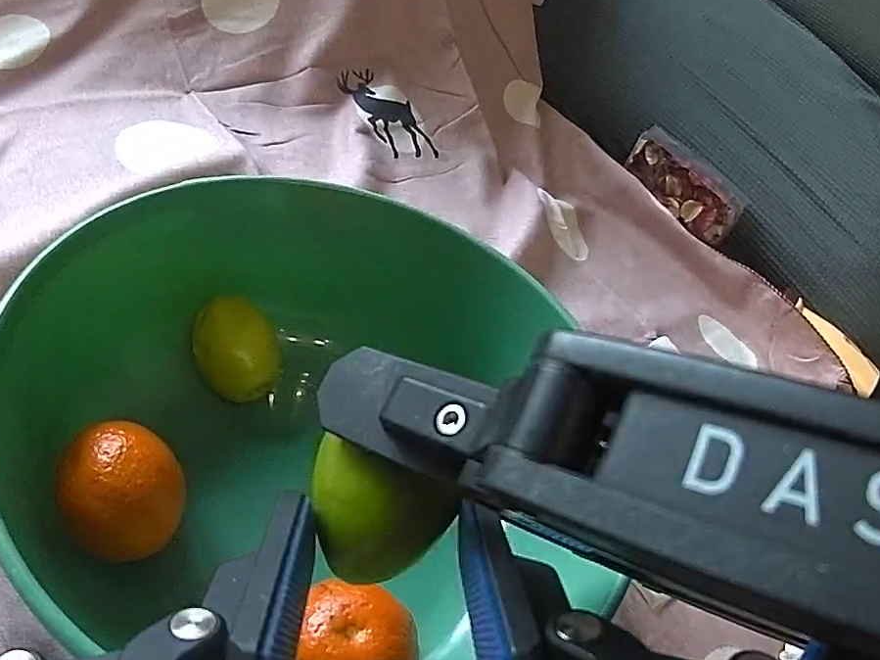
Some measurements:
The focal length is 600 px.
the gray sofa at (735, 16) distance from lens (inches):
22
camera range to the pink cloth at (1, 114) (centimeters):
32
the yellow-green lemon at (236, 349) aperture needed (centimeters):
4
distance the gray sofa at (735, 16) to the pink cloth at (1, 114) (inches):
30
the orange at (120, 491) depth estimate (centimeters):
16
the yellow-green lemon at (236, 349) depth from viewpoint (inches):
9
